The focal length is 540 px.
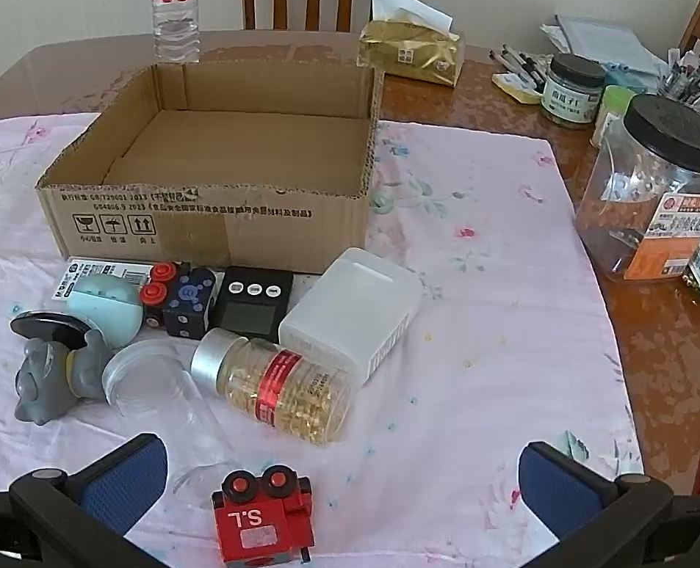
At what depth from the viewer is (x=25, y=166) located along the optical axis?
502 mm

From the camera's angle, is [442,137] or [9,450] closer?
[9,450]

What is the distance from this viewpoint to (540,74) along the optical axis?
696mm

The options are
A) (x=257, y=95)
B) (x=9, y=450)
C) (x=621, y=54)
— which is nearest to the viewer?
(x=9, y=450)

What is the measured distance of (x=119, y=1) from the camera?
1301 mm

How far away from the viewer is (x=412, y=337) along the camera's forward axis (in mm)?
373

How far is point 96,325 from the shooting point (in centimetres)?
33.7

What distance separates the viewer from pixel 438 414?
330mm

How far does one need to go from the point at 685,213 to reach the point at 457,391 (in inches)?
9.27

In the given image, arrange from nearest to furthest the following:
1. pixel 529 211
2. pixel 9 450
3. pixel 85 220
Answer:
1. pixel 9 450
2. pixel 85 220
3. pixel 529 211

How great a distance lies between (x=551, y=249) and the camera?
17.63 inches

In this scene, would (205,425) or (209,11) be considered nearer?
(205,425)

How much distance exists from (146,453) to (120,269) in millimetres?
309

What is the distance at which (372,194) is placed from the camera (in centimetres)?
48.5

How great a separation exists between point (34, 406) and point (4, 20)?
1603 millimetres

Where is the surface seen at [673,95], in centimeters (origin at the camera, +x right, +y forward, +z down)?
(33.5, 47.3, -20.1)

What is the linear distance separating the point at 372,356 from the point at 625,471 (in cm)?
18.1

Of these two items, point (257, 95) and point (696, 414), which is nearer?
point (696, 414)

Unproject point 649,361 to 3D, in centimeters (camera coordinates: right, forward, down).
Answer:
(22.9, 37.0, 5.6)

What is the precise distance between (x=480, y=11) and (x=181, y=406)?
1393mm

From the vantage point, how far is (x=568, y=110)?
60.2 centimetres

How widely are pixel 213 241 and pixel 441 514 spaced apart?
241mm

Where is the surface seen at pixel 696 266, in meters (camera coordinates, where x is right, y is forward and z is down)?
(0.307, 0.415, -0.020)
